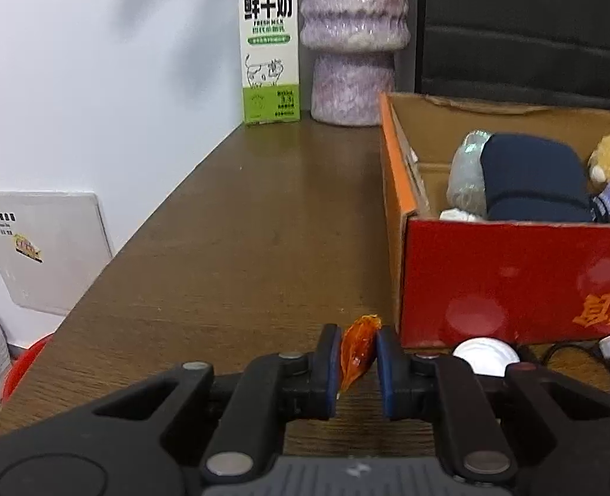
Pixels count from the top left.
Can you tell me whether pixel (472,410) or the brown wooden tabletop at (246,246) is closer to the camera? Pixel (472,410).
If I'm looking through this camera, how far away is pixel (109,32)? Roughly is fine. 61 centimetres.
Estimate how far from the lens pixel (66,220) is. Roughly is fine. 81 centimetres.
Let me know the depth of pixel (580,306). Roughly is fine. 17 centimetres.
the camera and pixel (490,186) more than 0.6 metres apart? No.
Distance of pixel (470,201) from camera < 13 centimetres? No.
